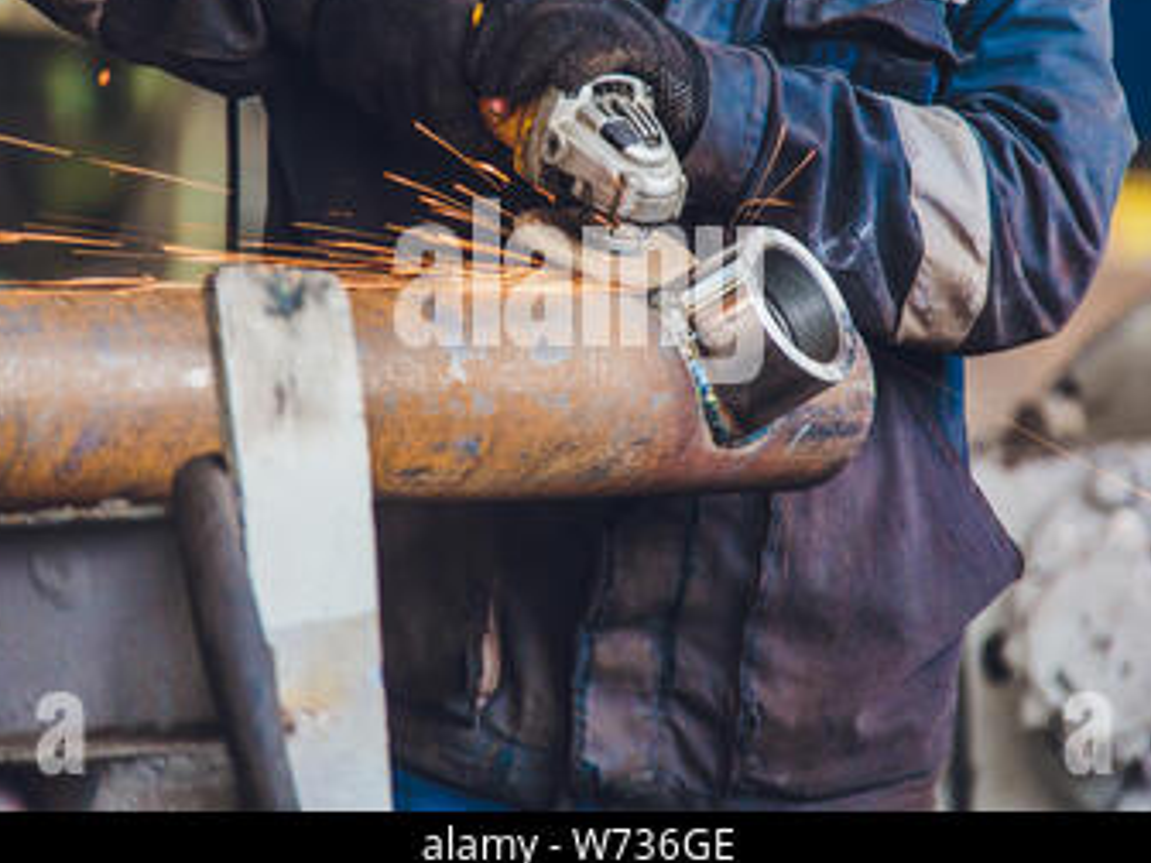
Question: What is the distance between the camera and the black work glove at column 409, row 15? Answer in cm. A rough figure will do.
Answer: 146 centimetres

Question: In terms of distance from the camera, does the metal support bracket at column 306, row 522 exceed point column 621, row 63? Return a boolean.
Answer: false

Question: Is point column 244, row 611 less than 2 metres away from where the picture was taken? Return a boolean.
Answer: true

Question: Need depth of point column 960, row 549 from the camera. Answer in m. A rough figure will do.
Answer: 1.69 metres

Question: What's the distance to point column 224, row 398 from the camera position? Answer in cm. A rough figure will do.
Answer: 124 centimetres

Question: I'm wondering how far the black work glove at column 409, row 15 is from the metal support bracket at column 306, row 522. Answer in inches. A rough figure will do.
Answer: 14 inches

